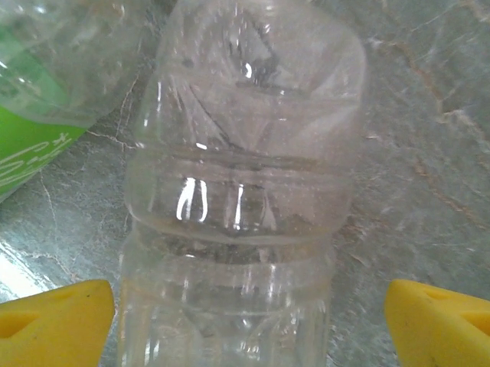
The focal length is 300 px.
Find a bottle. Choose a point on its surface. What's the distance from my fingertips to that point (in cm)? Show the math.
Where the fingertips would meet: pixel (249, 293), depth ~ 9.3 cm
Bottle: pixel (249, 126), depth ~ 11.7 cm
Ahead = object depth - fingertip depth = 11.7 - 9.3 = 2.4 cm
Right of the fingertips ~ 0.0 cm
Down from the fingertips ~ -5.6 cm
Straight-line distance = sqrt(ahead**2 + right**2 + down**2) = sqrt(2.4**2 + 0.0**2 + (-5.6)**2) = 6.1 cm
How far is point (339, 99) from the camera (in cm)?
12.3
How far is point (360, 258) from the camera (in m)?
0.139
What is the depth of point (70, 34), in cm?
6.2
